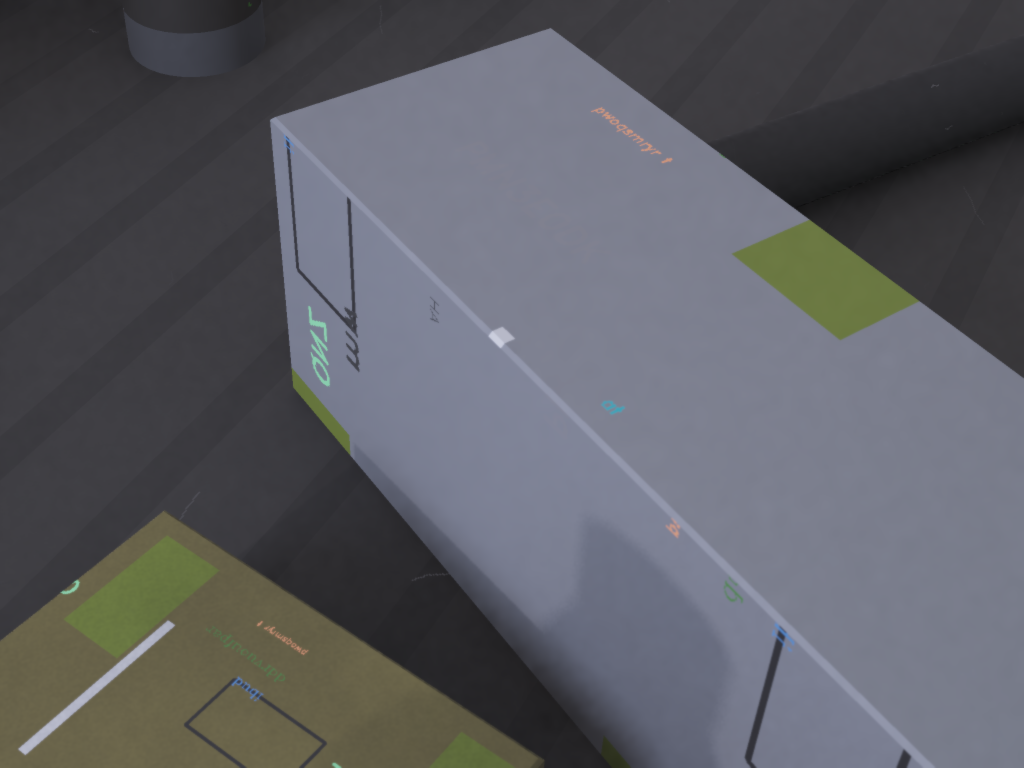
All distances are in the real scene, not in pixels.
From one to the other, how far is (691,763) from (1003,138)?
0.265m

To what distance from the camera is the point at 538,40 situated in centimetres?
32.2

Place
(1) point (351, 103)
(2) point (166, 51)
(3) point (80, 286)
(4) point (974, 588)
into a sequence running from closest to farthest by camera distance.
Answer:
(4) point (974, 588), (1) point (351, 103), (3) point (80, 286), (2) point (166, 51)

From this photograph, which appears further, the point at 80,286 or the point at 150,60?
the point at 150,60

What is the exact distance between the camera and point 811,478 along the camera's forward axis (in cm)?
22.7

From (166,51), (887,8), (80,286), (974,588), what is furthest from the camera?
(887,8)

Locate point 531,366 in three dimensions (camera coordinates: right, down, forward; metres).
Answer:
(0.003, -0.003, 0.244)

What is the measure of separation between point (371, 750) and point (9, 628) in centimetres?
9.3

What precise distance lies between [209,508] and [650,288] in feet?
0.384

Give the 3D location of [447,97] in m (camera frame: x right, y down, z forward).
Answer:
(-0.013, -0.060, 0.303)

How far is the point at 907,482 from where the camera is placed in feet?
0.747

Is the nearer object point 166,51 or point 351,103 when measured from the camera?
point 351,103

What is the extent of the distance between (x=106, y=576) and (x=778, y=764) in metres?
0.126

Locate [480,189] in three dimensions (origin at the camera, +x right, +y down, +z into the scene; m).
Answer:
(-0.006, -0.037, 0.280)

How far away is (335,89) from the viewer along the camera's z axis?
445mm

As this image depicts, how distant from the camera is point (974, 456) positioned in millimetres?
232

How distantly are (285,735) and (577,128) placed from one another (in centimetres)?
13.3

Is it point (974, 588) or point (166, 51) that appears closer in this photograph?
point (974, 588)

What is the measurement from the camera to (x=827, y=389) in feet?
0.796

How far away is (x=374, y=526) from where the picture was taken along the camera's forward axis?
31.7 cm

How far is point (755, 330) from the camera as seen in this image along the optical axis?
0.829 feet

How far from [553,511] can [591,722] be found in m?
0.047

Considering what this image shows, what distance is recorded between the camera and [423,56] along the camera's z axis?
461 mm
